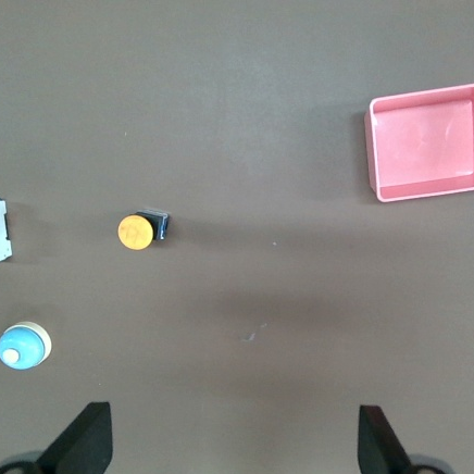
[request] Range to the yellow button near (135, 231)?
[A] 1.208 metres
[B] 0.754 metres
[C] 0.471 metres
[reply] C
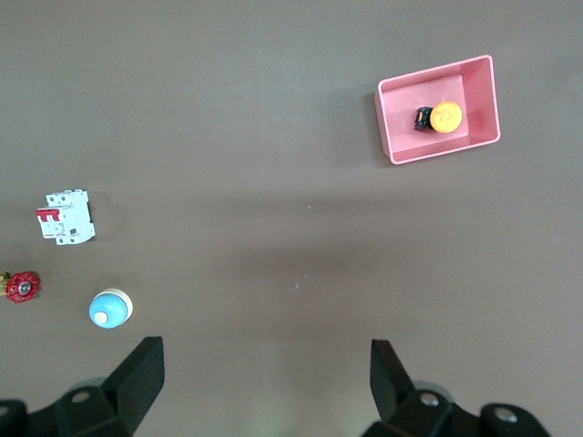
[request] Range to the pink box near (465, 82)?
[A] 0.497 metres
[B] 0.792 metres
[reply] A
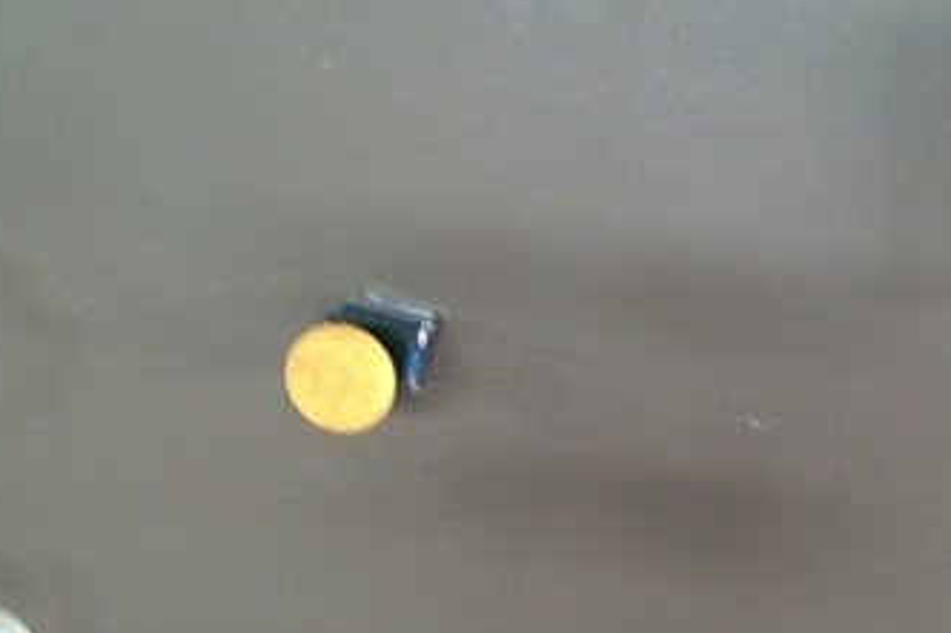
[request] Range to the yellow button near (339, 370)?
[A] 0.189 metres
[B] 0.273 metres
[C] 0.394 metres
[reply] C
